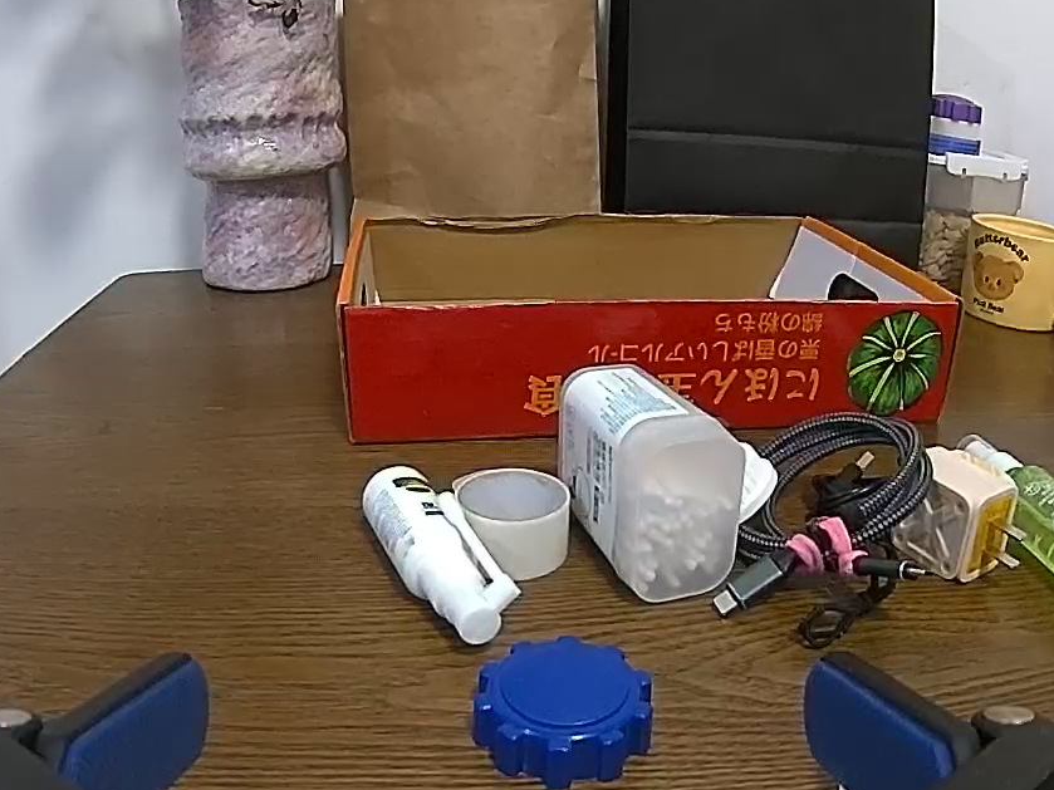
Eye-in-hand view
The camera is separated from the black paper bag seen at 773,62 by 26.2 inches.
The real-world distance between the bear mug seen at 1024,275 and the translucent cup seen at 511,520 is approximately 20.3 inches.
A gripper closing on the blue ridged lid needs an opening of about 2.0 inches.
The distance from the camera to the brown paper bag seen at 471,87 is 28.1 inches.
Comparing the blue ridged lid and the translucent cup, the smaller distance from the camera belongs to the blue ridged lid.
